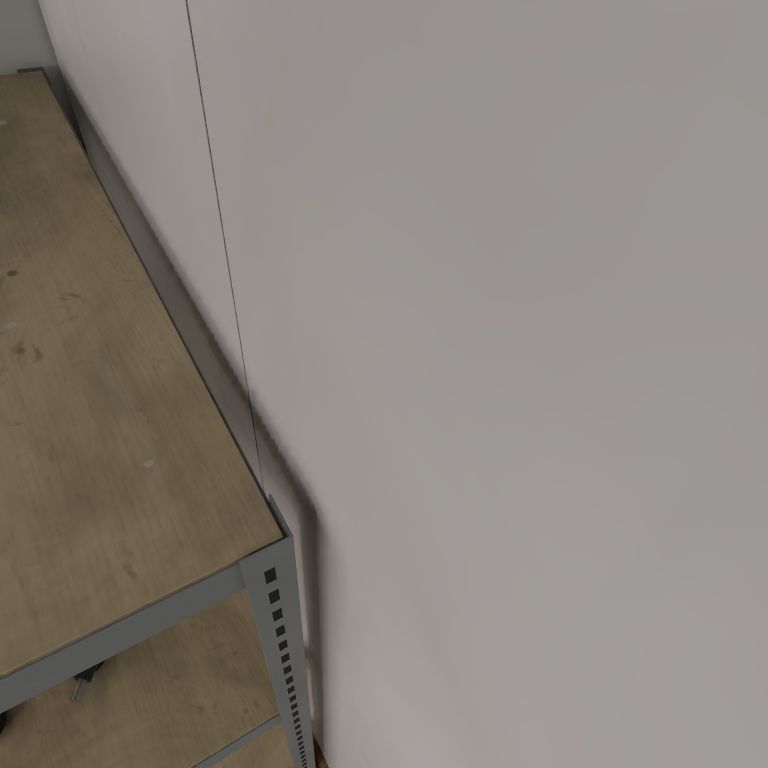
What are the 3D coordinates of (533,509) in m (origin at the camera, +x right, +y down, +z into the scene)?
(0.043, 0.036, 0.159)

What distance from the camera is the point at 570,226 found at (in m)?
0.112

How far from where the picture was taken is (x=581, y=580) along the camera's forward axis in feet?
0.496

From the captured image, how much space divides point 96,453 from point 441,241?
1.169 feet

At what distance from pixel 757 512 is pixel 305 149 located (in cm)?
18.1

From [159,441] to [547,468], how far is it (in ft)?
1.145

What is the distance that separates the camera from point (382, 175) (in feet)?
0.549

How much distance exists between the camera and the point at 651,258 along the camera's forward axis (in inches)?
3.90

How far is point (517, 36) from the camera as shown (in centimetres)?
10.7

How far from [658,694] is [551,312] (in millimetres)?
99

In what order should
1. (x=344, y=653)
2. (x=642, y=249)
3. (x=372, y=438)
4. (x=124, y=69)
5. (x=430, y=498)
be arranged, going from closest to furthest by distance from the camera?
(x=642, y=249) < (x=430, y=498) < (x=372, y=438) < (x=124, y=69) < (x=344, y=653)

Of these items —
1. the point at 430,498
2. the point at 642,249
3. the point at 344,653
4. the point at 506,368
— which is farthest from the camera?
the point at 344,653

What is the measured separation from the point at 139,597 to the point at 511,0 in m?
0.360

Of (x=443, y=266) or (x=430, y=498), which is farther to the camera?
(x=430, y=498)

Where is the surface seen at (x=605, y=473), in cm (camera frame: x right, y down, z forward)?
(5.1, 2.1, 12.8)

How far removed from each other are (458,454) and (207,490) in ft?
0.868

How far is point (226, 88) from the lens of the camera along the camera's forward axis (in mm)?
259

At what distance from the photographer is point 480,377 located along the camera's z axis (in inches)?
6.28

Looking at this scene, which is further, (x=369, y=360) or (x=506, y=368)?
(x=369, y=360)

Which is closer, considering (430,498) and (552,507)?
(552,507)

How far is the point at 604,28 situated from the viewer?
0.092 m

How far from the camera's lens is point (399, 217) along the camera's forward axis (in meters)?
0.167

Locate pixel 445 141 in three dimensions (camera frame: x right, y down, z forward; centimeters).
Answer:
(1.5, -5.9, 13.7)
